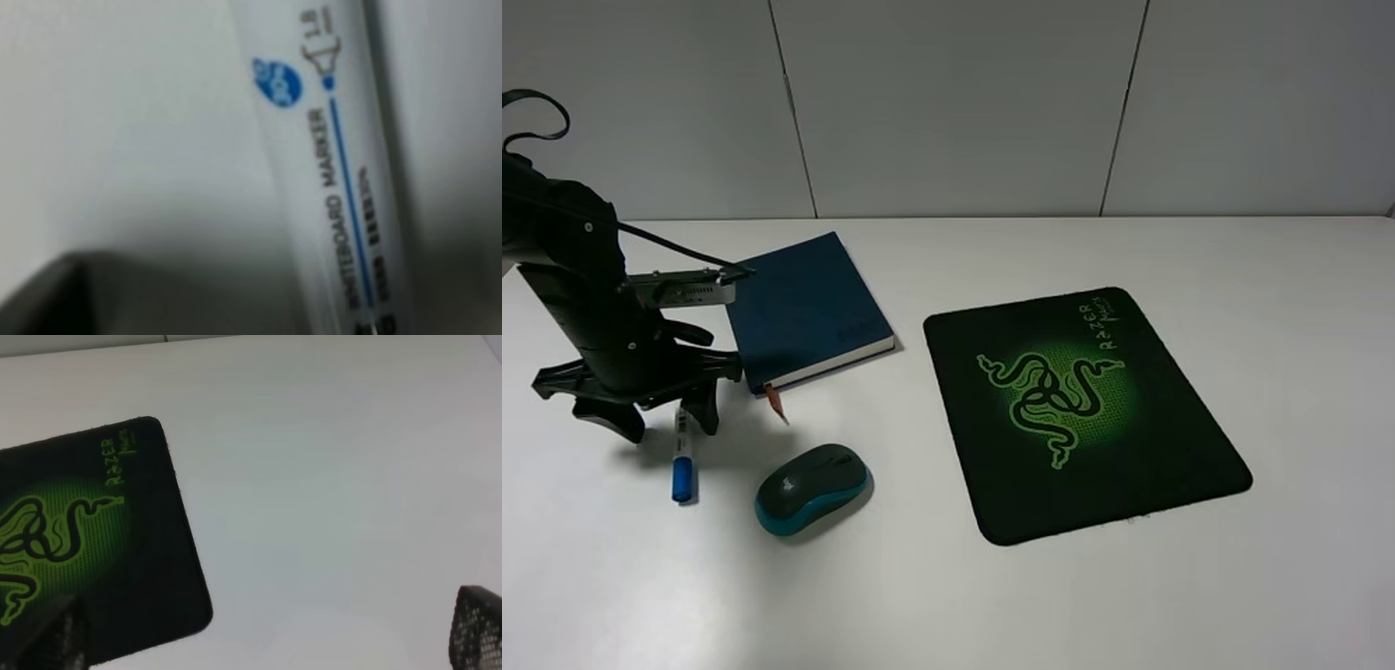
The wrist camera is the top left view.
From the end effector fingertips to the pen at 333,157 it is 4.0 centimeters.
